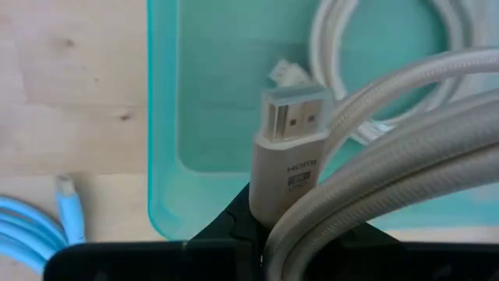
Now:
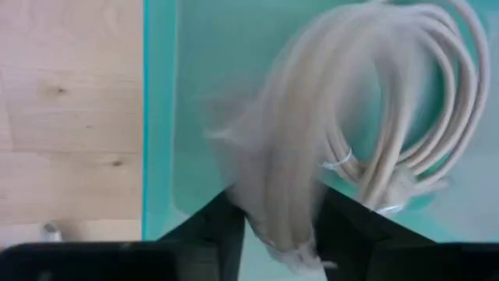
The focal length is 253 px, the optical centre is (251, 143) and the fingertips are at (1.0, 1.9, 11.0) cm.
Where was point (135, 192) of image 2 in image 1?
[141, 146]
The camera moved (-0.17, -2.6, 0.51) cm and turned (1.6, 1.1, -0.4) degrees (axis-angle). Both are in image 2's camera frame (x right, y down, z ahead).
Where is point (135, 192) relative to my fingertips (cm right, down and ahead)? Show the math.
Match in image 1: (141, 146)
Lens distortion: small
Corrected for the turn = (141, 146) rotated by (-1.6, -1.1, 0.4) degrees = (135, 152)
Disparity in y = 152 - 192 = -40 px
Pixels from centre = 152 - 143 = 9 px
Depth = (focal length * move down - pixels from centre * move ahead) / disparity = (253 * (-2.6) - 9 * 0.51) / (-40) = (-657.8 - 4.59) / (-40) = -662.39 / (-40) = 16.6 cm
Right of the camera = (x - centre x) * depth / focal length = (135 - 251) * 16.6 / 253 = -7.6 cm
Down from the camera = (y - centre y) * depth / focal length = (192 - 143) * 16.6 / 253 = 3.2 cm
From the fingertips = (right, down, depth) - fingertips = (-7.6, 3.2, 16.6) - (1.0, 1.9, 11.0) = (-8.6, 1.3, 5.6) cm
Is that point where the fingertips would close? no
